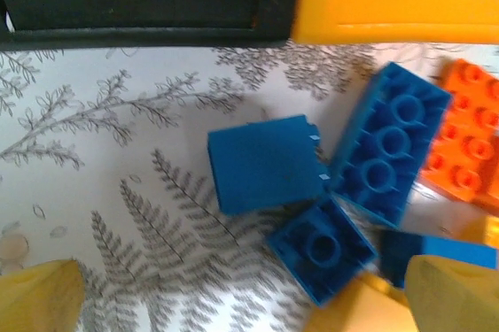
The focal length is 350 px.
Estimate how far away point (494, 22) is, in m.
0.143
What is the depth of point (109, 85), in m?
0.159
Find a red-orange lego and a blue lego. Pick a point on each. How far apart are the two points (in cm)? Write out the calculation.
Red-orange lego: pixel (461, 146), depth ~ 15.9 cm
Blue lego: pixel (321, 246), depth ~ 13.8 cm
Offset in the image plane ~ 8.1 cm
Depth offset = 15.9 - 13.8 = 2.1 cm
Distance = sqrt(offset in the image plane**2 + depth offset**2) = sqrt(8.1**2 + 2.1**2) = 8.4 cm
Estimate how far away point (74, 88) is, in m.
0.157
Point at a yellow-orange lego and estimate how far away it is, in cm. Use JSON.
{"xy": [367, 323], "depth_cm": 12.3}
